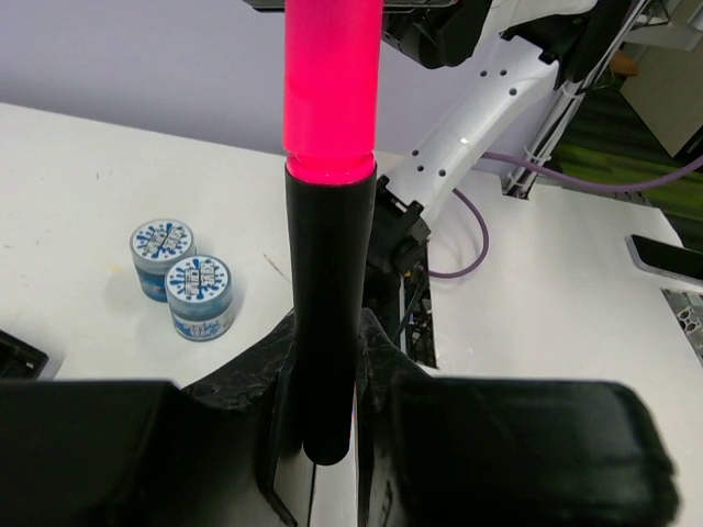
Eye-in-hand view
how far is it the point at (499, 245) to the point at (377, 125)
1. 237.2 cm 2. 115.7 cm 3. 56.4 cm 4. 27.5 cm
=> 4
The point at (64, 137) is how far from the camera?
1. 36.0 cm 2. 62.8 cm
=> 2
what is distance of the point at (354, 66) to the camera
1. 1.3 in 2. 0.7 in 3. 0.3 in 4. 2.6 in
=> 4
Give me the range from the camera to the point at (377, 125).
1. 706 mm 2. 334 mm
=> 1
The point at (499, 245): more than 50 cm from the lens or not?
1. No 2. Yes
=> 2
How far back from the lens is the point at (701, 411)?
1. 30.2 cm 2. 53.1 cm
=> 2
